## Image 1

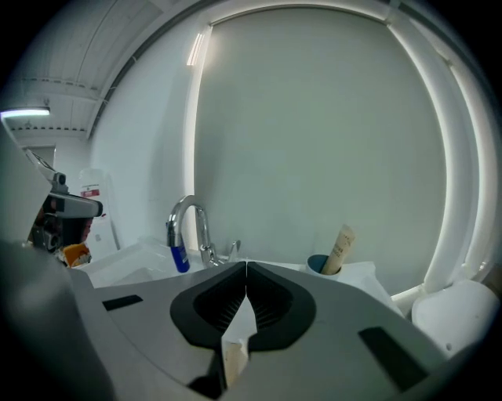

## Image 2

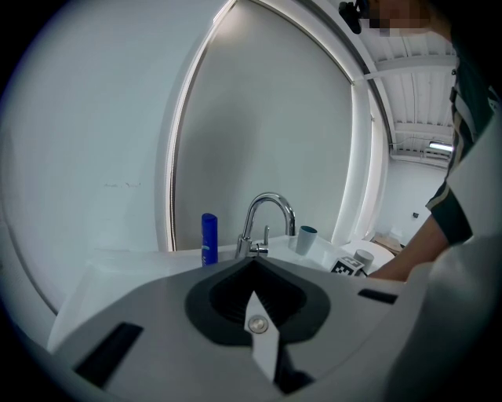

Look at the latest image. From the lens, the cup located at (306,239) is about 44.8 centimeters away.
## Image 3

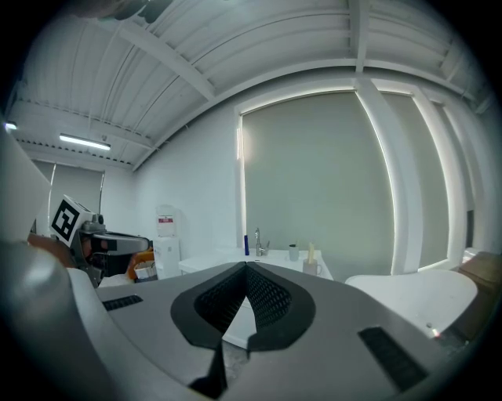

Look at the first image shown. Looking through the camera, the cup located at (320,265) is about 22.9 centimeters away.
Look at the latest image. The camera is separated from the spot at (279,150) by 115.0 centimeters.
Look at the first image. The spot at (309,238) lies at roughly 41.7 centimeters from the camera.
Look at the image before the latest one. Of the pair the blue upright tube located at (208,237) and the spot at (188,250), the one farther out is the spot at (188,250).
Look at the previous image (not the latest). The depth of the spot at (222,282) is 6.5 centimeters.
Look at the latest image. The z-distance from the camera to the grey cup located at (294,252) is 78.6 centimeters.
